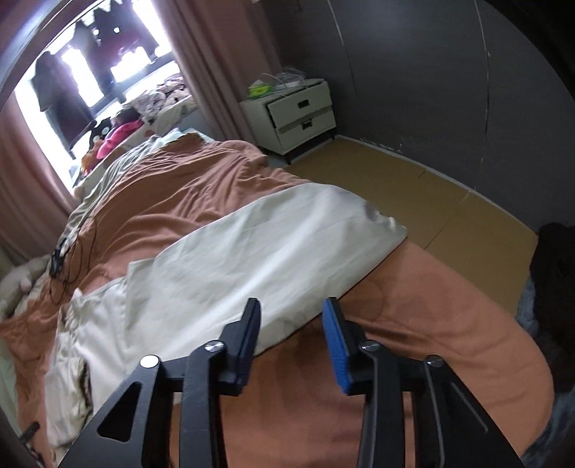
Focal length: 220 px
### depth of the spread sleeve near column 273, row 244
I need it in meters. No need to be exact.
Its depth is about 0.28 m.

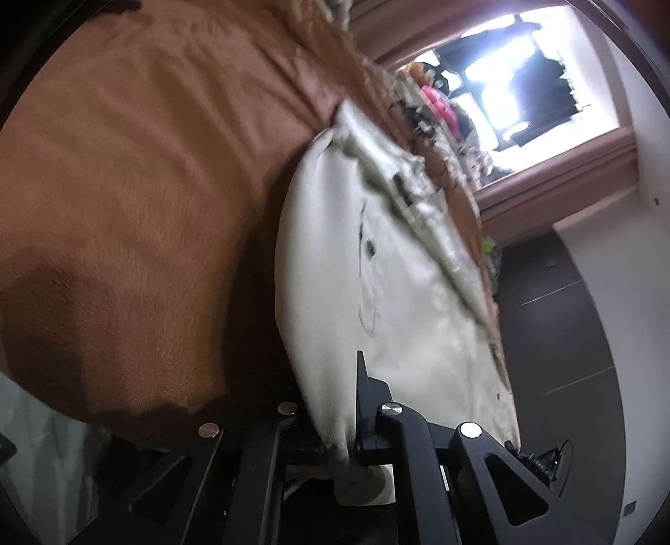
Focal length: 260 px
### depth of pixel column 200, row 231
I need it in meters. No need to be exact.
Its depth is about 0.12 m.

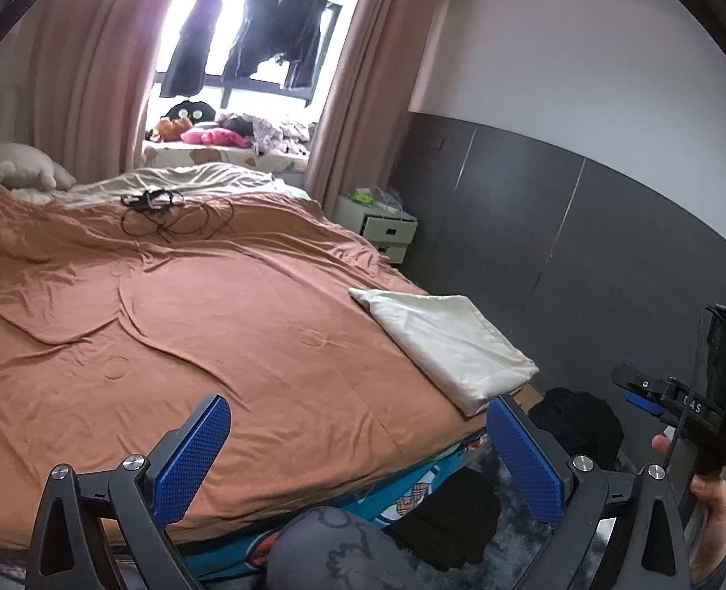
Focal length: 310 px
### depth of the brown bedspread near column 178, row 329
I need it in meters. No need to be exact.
Its depth is about 0.52 m.

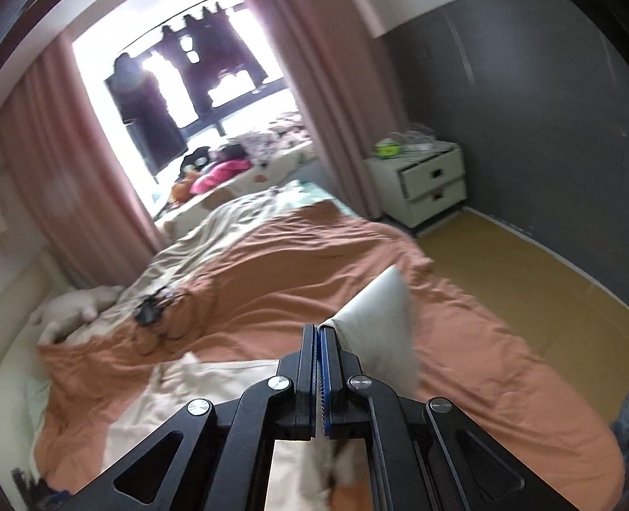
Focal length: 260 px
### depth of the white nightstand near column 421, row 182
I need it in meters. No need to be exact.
Its depth is about 1.15 m.

